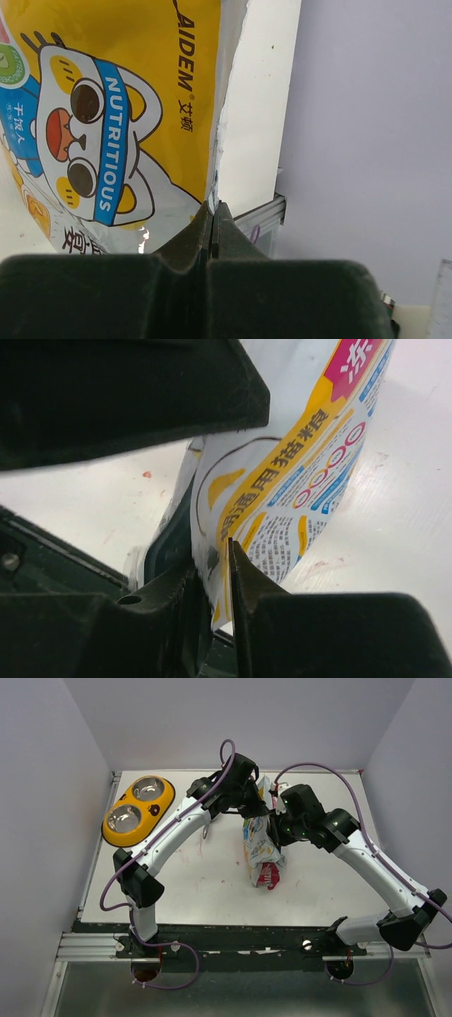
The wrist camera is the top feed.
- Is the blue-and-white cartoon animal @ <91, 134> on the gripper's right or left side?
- Hmm, left.
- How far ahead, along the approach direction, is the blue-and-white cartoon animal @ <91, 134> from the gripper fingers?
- The blue-and-white cartoon animal @ <91, 134>: 0.046 m.
